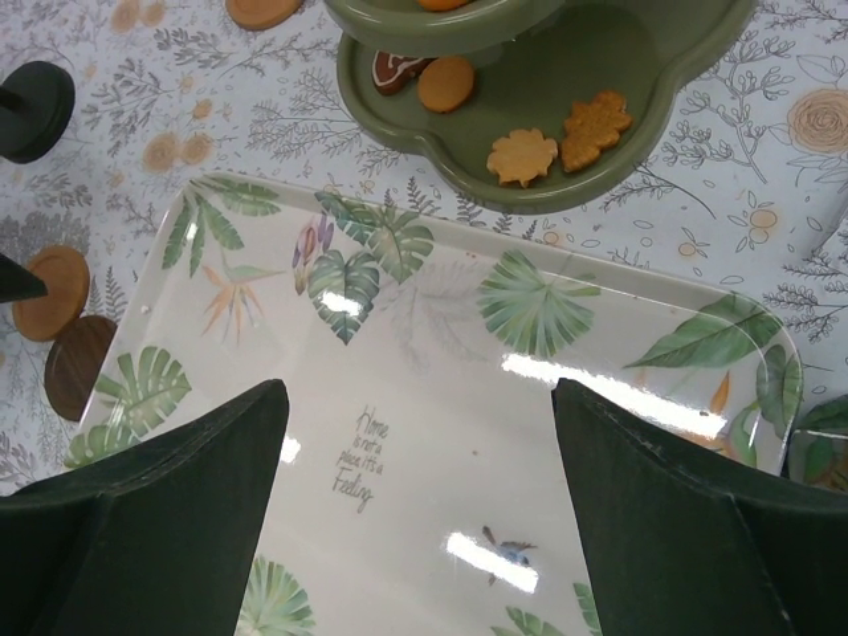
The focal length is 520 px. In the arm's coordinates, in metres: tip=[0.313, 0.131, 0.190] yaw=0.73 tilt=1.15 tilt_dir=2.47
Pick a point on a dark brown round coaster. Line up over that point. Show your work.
Dark brown round coaster: at (77, 351)
Going straight down, the gripper lands at: (521, 424)
Offset right in the picture ≈ -0.374 m
Offset up in the picture ≈ 0.064 m
Picture right, in the arm's axes = (cos(yaw), sin(yaw)) = (cos(0.73), sin(0.73)) = (0.745, 0.667)
Picture up, in the arm's axes = (-sin(yaw), cos(yaw)) = (-0.667, 0.745)
Move = offset right * picture right + offset up * picture up = -0.374 * (0.745, 0.667) + 0.064 * (-0.667, 0.745) = (-0.321, -0.202) m
Target = tip + move = (0.313, 0.131) + (-0.321, -0.202) = (-0.008, -0.071) m
Distance to move = sqrt((-0.321)^2 + (-0.202)^2) = 0.379 m
Lined up already (within 0.02 m)? 0.379 >= 0.02, so no
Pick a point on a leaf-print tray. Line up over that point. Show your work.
Leaf-print tray: at (419, 337)
Going straight down, the gripper lands at: (521, 424)
Offset right in the picture ≈ -0.063 m
Offset up in the picture ≈ 0.055 m
Picture right, in the arm's axes = (cos(yaw), sin(yaw)) = (cos(0.73), sin(0.73)) = (0.745, 0.667)
Picture up, in the arm's axes = (-sin(yaw), cos(yaw)) = (-0.667, 0.745)
Move = offset right * picture right + offset up * picture up = -0.063 * (0.745, 0.667) + 0.055 * (-0.667, 0.745) = (-0.084, -0.001) m
Target = tip + move = (0.313, 0.131) + (-0.084, -0.001) = (0.229, 0.130) m
Distance to move = sqrt((-0.084)^2 + (-0.001)^2) = 0.084 m
Lined up already (within 0.02 m)? 0.084 >= 0.02, so no
